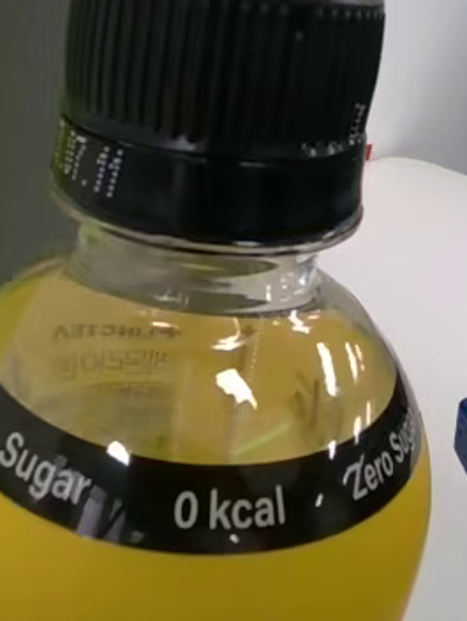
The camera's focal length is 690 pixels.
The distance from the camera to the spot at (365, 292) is 473 millimeters.
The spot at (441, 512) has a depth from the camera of 305 millimeters.
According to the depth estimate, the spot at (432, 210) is 644 millimeters from the camera.
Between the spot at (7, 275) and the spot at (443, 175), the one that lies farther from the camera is the spot at (443, 175).
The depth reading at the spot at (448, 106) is 751 millimeters.
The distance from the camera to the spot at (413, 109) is 715 millimeters.
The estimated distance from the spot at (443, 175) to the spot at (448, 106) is 80 millimeters.
